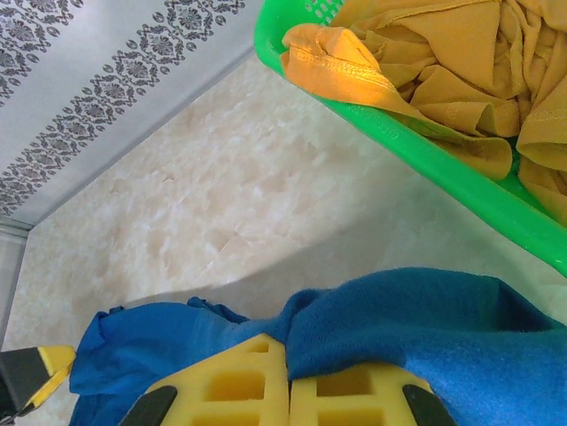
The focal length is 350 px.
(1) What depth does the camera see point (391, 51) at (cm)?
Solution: 25.6 centimeters
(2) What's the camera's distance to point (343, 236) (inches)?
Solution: 11.8 inches
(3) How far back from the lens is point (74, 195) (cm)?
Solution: 69.6 centimeters
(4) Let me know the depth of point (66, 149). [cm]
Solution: 64.6 centimeters
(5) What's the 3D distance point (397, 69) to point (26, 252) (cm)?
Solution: 85.4 centimeters
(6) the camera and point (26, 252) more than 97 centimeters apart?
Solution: no
